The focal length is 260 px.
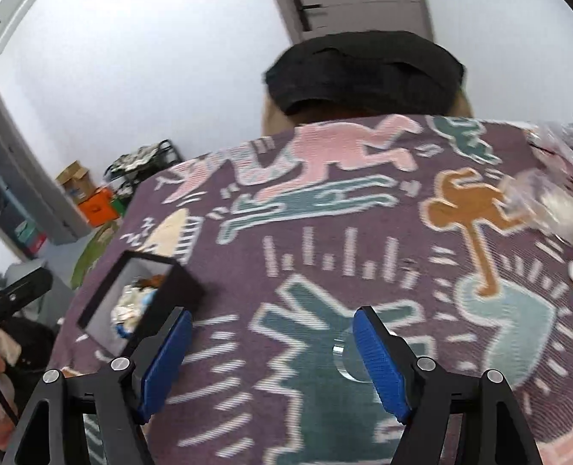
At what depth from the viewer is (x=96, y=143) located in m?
1.704

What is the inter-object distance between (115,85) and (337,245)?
6.550 feet

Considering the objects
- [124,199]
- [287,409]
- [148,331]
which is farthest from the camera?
[124,199]

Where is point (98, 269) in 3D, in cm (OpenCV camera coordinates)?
(-31.1, 6.0, 35.4)

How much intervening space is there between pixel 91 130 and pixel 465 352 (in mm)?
2458

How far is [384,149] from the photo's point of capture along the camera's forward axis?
37.0 cm

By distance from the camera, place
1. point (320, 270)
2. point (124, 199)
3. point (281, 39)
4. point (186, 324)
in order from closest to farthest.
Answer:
point (186, 324) → point (320, 270) → point (281, 39) → point (124, 199)

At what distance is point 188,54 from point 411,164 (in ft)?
5.245

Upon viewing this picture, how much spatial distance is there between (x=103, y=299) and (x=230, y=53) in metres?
1.575

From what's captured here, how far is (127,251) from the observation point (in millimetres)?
277

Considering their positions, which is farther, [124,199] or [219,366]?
[124,199]

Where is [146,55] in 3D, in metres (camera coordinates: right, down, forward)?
(-0.887, -1.178, 1.251)

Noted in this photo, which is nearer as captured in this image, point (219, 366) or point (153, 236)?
point (219, 366)

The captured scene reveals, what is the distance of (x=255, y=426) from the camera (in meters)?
0.162

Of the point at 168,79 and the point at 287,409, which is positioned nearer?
the point at 287,409

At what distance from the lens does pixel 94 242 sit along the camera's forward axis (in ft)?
6.580

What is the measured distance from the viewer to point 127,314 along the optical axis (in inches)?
8.55

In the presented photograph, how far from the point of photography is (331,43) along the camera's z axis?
0.510 meters

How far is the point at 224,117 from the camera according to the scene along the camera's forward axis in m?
1.615

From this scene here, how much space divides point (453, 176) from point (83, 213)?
290.8 cm

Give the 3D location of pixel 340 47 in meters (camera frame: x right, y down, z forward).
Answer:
(0.132, -0.435, 0.500)

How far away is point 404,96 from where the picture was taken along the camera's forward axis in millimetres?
465

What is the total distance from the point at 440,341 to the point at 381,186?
20.5 centimetres
